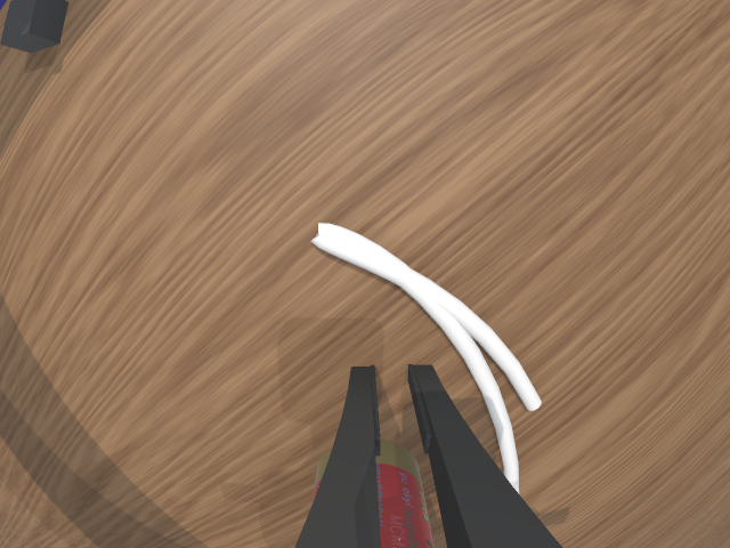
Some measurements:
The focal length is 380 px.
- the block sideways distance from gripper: left by 5 inches
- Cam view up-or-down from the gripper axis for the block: up
